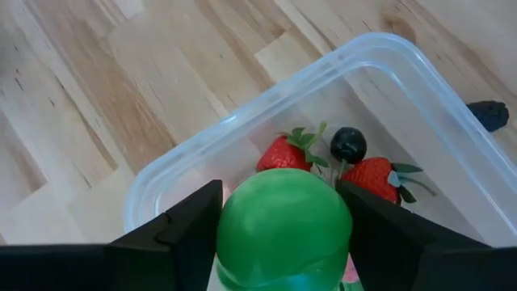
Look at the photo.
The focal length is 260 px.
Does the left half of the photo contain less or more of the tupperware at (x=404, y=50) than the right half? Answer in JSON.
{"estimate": "less"}
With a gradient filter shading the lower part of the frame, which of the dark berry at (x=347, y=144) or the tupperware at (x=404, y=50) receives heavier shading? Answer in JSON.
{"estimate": "the dark berry"}
